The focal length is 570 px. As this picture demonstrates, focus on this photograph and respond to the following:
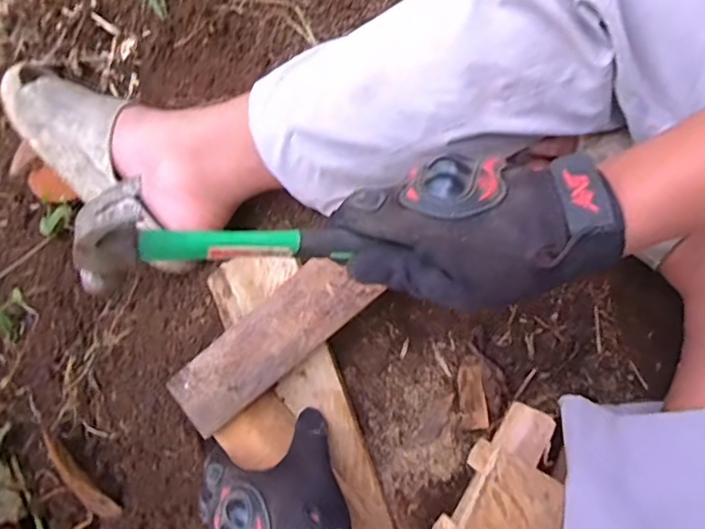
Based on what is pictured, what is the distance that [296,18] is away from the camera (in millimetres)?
567

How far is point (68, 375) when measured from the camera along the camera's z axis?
0.614 meters

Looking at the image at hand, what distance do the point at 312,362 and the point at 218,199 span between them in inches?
6.94

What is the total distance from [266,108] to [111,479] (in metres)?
0.413

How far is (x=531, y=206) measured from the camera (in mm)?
321

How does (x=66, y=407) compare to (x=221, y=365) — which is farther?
(x=66, y=407)

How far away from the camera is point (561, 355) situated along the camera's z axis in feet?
1.696

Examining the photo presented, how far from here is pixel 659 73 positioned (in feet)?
1.208

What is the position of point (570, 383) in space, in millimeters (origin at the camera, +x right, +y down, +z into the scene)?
(192, 105, 513)

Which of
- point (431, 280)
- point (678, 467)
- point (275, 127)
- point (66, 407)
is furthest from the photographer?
point (66, 407)

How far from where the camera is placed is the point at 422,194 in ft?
1.057

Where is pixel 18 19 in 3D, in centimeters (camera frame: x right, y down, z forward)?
(-49.4, -36.2, 81.9)

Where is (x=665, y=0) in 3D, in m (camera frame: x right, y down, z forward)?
(0.186, -0.157, 0.349)

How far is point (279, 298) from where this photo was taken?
1.586 feet

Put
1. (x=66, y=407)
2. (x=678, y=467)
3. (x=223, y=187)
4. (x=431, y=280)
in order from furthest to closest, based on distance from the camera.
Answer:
(x=66, y=407), (x=223, y=187), (x=678, y=467), (x=431, y=280)

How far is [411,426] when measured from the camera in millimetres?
508

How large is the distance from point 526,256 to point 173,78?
578 mm

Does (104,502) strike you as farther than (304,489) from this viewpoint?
Yes

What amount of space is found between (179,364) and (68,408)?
0.532ft

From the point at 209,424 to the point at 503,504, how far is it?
247mm

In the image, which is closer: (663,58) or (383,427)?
(663,58)

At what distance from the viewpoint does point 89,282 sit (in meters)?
0.329

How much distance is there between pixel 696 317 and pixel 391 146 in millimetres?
260
